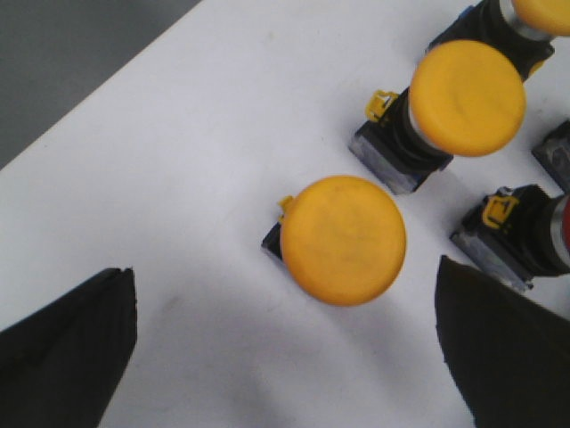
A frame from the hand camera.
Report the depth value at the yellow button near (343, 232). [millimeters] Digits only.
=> 130
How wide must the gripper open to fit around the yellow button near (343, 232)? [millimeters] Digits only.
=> 38
